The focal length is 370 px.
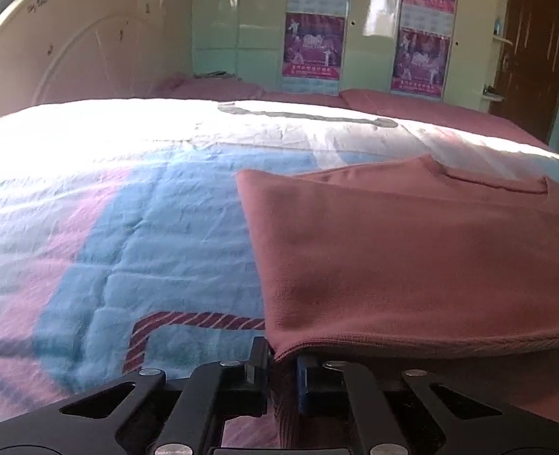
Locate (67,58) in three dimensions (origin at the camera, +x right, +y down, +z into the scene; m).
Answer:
(-0.578, -0.483, 0.830)

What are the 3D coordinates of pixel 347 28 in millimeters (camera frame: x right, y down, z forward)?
(426, -1283, 2110)

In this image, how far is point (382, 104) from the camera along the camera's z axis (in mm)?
1512

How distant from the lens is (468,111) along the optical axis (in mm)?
1708

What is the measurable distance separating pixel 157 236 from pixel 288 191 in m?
0.087

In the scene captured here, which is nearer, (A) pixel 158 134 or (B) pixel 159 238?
(B) pixel 159 238

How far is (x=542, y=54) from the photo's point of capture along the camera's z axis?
2.407 metres

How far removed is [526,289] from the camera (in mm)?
176

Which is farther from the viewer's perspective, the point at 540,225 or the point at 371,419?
the point at 540,225

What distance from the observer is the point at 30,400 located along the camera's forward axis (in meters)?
0.105

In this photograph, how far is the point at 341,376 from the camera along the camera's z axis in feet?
0.312

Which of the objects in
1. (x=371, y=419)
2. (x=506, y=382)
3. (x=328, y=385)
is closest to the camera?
(x=371, y=419)

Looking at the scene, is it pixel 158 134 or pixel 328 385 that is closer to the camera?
pixel 328 385

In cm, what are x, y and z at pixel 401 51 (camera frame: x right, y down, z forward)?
(79.9, -118.3, 217.6)

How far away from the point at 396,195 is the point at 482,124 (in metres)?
1.559

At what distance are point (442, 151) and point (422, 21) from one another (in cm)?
224.1

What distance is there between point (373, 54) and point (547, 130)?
2029 millimetres

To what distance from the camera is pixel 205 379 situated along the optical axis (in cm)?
8.9

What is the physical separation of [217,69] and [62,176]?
223.3cm

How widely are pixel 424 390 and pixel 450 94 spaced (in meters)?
2.706

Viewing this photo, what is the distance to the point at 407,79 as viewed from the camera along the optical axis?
2.272m

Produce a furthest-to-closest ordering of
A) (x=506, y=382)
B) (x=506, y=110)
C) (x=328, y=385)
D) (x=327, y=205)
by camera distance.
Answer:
(x=506, y=110)
(x=327, y=205)
(x=506, y=382)
(x=328, y=385)

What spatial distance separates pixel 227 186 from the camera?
0.260 meters
